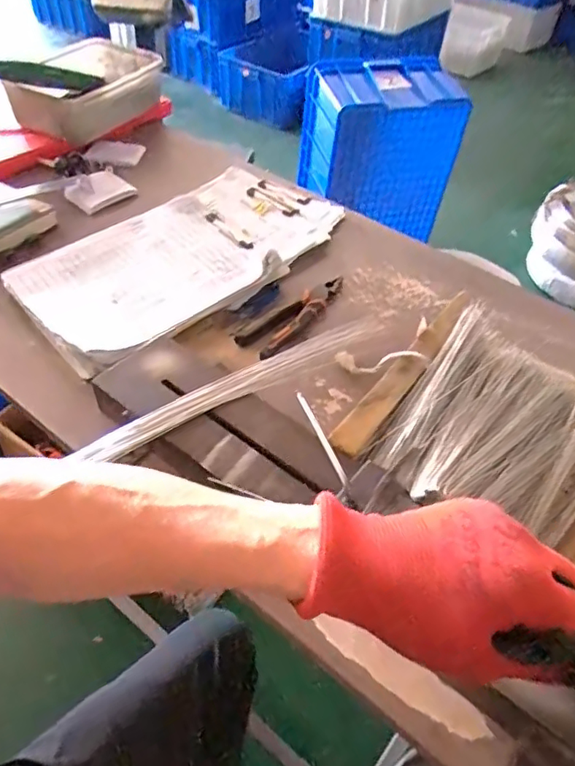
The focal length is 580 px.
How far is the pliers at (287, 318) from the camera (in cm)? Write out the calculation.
Opposite edges: (235, 344), (342, 284)
True size across the line of sight ≈ 16.0 cm
Size in the image = √((342 - 235)² + (344 - 284)²) = 123 px
Depth = focal length × true size / size in the image = 580 × 16.0 / 123 = 75.4 cm
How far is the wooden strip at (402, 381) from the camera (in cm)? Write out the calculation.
Opposite edges: (462, 291), (341, 452)
True size across the line of sight ≈ 21.9 cm
Size in the image = √((462 - 341)² + (452 - 291)²) = 201 px
Depth = focal length × true size / size in the image = 580 × 21.9 / 201 = 63.2 cm
